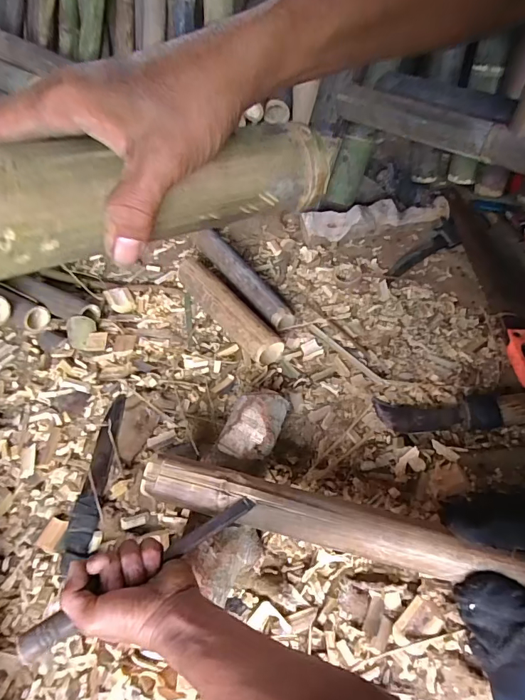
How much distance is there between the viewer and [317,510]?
0.474 meters

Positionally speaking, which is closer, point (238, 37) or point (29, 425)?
point (238, 37)

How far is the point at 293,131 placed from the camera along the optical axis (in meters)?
0.311

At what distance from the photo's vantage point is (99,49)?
4.251 ft

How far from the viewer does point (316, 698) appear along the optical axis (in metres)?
0.276

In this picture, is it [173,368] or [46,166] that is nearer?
[46,166]

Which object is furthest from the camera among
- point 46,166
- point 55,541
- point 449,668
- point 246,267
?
point 246,267

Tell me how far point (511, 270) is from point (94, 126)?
770mm

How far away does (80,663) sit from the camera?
1.578 feet

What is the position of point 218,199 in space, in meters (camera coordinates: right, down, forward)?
(-0.028, -0.098, 0.284)

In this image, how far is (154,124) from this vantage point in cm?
22.6

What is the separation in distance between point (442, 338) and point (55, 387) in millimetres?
646

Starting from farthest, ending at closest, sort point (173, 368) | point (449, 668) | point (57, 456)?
point (173, 368) → point (57, 456) → point (449, 668)

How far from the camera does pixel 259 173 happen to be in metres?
0.292

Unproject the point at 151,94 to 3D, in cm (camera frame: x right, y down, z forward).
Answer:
(-5.6, -13.0, 22.6)

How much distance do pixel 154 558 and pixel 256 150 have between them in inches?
15.25

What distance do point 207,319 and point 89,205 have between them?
1.775 feet

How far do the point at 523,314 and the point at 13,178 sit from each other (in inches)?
29.21

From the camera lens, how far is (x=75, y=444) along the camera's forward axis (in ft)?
2.120

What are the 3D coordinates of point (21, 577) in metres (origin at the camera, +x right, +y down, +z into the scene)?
(-0.294, 0.282, 0.549)

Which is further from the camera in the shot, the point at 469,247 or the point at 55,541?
the point at 469,247

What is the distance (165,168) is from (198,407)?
468 millimetres

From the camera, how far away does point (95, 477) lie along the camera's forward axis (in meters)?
0.596
